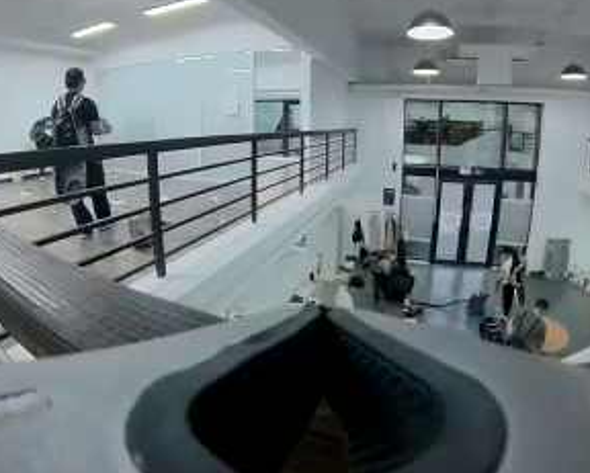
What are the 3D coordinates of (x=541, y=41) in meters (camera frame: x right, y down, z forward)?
(5.080, -3.718, 4.283)

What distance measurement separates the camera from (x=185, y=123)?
524.9 centimetres

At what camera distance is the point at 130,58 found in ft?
17.526

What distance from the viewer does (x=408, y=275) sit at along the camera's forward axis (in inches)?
210.47

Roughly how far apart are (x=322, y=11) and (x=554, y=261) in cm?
769.9

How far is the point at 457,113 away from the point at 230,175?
5.506 metres

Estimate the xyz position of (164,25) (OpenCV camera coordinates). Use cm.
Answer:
(-264.9, -389.7, 484.8)

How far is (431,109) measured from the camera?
655.9 centimetres

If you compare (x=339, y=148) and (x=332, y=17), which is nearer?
(x=332, y=17)

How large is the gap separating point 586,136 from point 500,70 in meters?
3.442

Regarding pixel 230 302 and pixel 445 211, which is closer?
pixel 230 302

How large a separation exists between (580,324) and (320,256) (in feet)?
17.651

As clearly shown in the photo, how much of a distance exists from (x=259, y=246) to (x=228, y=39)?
13.087 ft

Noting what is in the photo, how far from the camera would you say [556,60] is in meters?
4.673

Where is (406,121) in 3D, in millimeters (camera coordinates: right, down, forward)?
(2744, -2741, 6851)

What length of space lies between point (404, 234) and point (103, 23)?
7828 millimetres

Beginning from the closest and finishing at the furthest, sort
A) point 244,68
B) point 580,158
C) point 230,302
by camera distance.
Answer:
point 230,302, point 244,68, point 580,158

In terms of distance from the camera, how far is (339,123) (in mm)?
6098

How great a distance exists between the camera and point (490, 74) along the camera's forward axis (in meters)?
4.297

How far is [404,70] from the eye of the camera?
6.128 m

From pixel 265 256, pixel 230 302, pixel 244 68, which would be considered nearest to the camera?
pixel 230 302

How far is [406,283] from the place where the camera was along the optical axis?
5269 millimetres

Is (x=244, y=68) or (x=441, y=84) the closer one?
(x=244, y=68)
